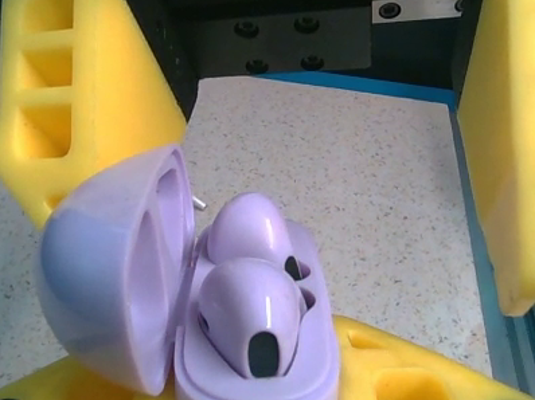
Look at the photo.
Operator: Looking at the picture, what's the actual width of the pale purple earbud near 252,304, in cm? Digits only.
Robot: 1.3
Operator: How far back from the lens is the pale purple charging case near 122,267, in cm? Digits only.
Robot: 5.6
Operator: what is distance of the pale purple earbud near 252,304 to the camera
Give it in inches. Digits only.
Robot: 2.4
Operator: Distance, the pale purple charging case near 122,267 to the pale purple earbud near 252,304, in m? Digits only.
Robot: 0.015
